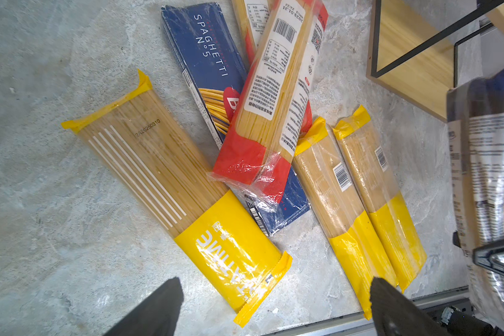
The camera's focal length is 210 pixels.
The forward offset of the blue box seen at (208,57) from the gripper's fingertips along the tool axis is 19.8 cm.
Seen from the wrist camera, the blue box seen at (208,57) is offset from the fingertips by 8.0 cm left.
